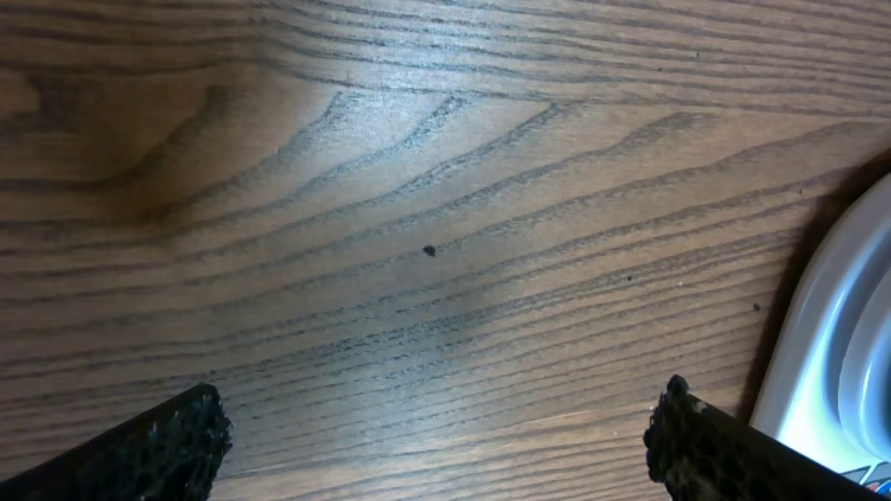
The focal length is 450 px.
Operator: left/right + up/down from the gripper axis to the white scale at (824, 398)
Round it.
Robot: 17 cm to the right / 8 cm down
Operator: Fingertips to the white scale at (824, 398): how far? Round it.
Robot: about 20 cm
